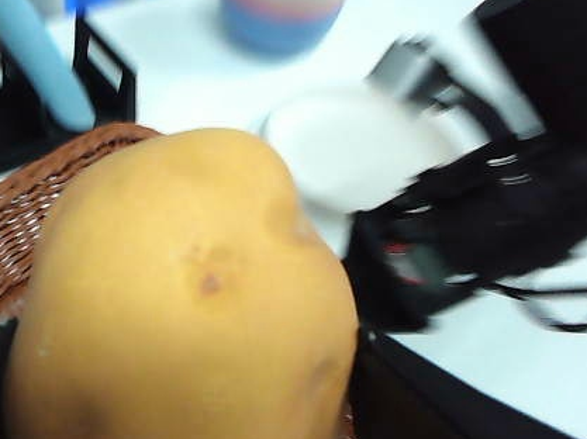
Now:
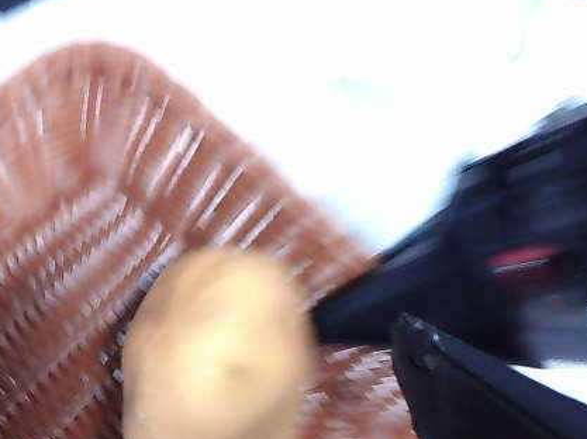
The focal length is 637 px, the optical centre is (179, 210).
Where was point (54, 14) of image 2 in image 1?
hidden
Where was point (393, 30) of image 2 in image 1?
[351, 177]
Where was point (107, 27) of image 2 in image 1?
hidden
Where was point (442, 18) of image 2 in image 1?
[390, 171]
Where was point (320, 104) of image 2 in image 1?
hidden
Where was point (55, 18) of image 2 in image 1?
hidden
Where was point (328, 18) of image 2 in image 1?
[302, 167]
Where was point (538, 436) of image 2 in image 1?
on the gripper
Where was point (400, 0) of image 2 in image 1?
[357, 156]
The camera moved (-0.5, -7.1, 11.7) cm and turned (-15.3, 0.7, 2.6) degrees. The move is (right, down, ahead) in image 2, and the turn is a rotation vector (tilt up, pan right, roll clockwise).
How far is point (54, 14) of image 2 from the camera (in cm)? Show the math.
Same point in image 1: hidden, so can't triangulate
Estimated depth ≈ 50.8 cm
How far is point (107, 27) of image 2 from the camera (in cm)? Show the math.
Same point in image 1: hidden, so can't triangulate
Estimated depth ≈ 50.6 cm
